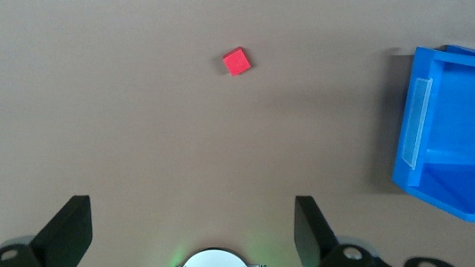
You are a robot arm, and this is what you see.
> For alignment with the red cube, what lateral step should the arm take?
1.8 in to the right to line up with the red cube.
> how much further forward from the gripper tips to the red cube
Looks like 16.4 in.
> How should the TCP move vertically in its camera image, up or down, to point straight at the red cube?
Move the hand up.
